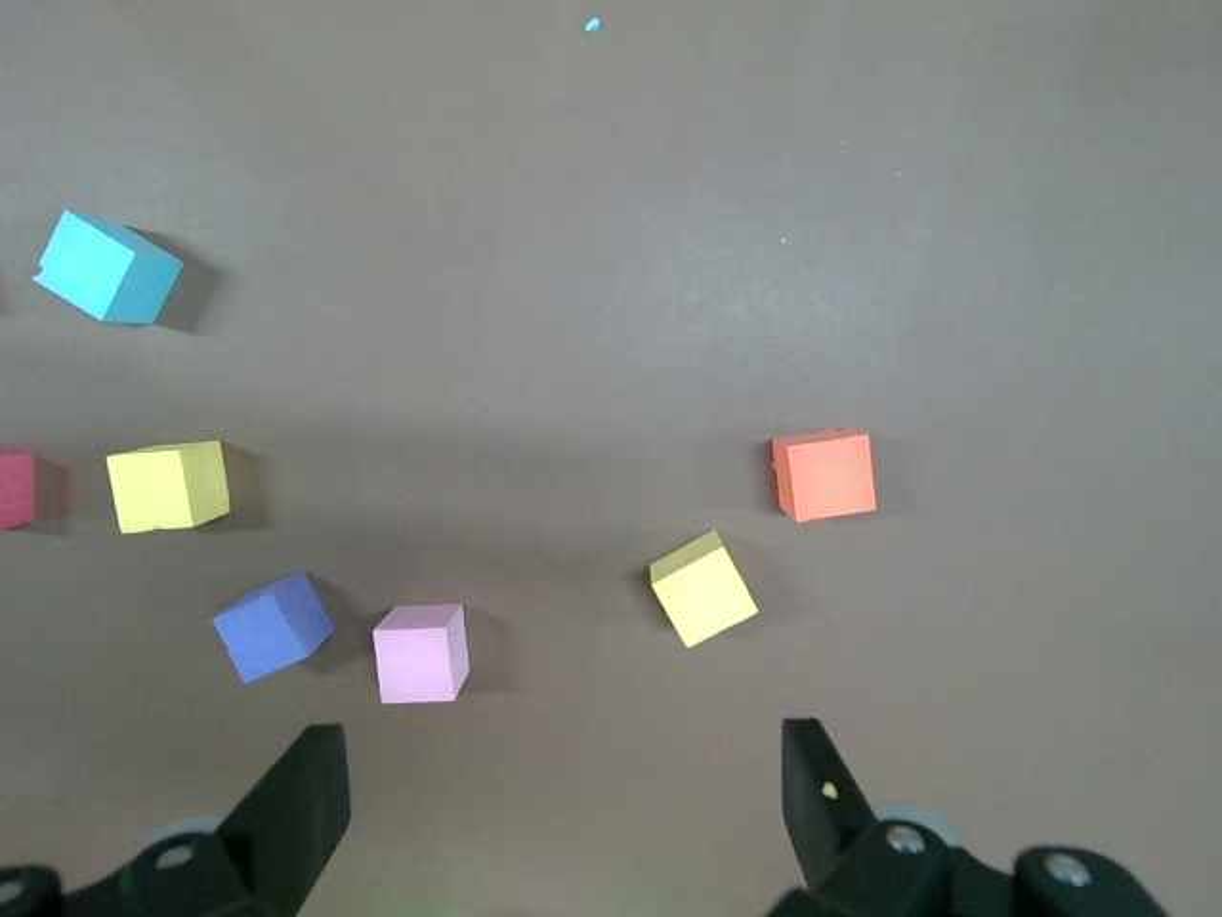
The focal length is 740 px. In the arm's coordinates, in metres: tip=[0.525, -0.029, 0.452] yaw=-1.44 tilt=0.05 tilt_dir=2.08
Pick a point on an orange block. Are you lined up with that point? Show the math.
Orange block: pixel (825, 469)
Going straight down, the gripper lands at: (623, 459)
Offset right in the picture ~ 0.152 m
Offset up in the picture ~ 0.000 m
Picture right, in the arm's axes = (cos(yaw), sin(yaw)) = (cos(-1.44), sin(-1.44)) = (0.130, -0.991)
Picture up, in the arm's axes = (-sin(yaw), cos(yaw)) = (0.991, 0.130)
Move = offset right * picture right + offset up * picture up = 0.152 * (0.130, -0.991) + 0.000 * (0.991, 0.130) = (0.020, -0.151) m
Target = tip + move = (0.525, -0.029) + (0.020, -0.151) = (0.545, -0.180) m
Length of the move = sqrt(0.020**2 + (-0.151)**2) = 0.152 m
Lined up (within 0.02 m)? 0.152 >= 0.02, so no
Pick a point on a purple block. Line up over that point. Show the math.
Purple block: pixel (417, 639)
Going straight down, the gripper lands at: (623, 459)
Offset right in the picture ~ -0.162 m
Offset up in the picture ~ -0.133 m
Picture right, in the arm's axes = (cos(yaw), sin(yaw)) = (cos(-1.44), sin(-1.44)) = (0.130, -0.991)
Picture up, in the arm's axes = (-sin(yaw), cos(yaw)) = (0.991, 0.130)
Move = offset right * picture right + offset up * picture up = -0.162 * (0.130, -0.991) + (-0.133) * (0.991, 0.130) = (-0.153, 0.143) m
Target = tip + move = (0.525, -0.029) + (-0.153, 0.143) = (0.372, 0.114) m
Length of the move = sqrt((-0.153)**2 + 0.143**2) = 0.209 m
Lined up before the move (within 0.02 m)? 0.209 >= 0.02, so no
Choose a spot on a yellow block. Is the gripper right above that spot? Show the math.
Yellow block: pixel (707, 600)
Going straight down, the gripper lands at: (623, 459)
Offset right in the picture ~ 0.065 m
Offset up in the picture ~ -0.102 m
Picture right, in the arm's axes = (cos(yaw), sin(yaw)) = (cos(-1.44), sin(-1.44)) = (0.130, -0.991)
Picture up, in the arm's axes = (-sin(yaw), cos(yaw)) = (0.991, 0.130)
Move = offset right * picture right + offset up * picture up = 0.065 * (0.130, -0.991) + (-0.102) * (0.991, 0.130) = (-0.093, -0.078) m
Target = tip + move = (0.525, -0.029) + (-0.093, -0.078) = (0.432, -0.107) m
Length of the move = sqrt((-0.093)**2 + (-0.078)**2) = 0.121 m
Lined up (within 0.02 m)? 0.121 >= 0.02, so no
